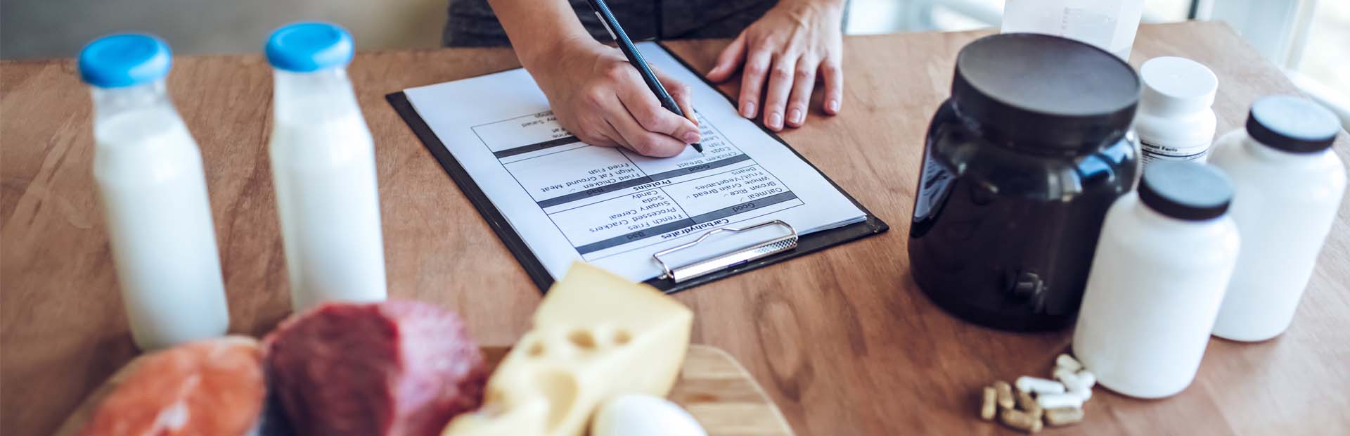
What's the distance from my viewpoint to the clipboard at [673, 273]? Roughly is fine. 94 centimeters
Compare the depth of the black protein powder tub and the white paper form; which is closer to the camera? the black protein powder tub
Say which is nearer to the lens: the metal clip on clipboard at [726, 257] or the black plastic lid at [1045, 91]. the black plastic lid
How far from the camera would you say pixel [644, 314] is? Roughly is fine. 80 centimeters
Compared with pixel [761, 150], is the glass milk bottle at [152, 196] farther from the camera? no
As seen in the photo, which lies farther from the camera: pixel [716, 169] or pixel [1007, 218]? pixel [716, 169]
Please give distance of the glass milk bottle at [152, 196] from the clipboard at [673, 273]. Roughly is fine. 35 centimeters
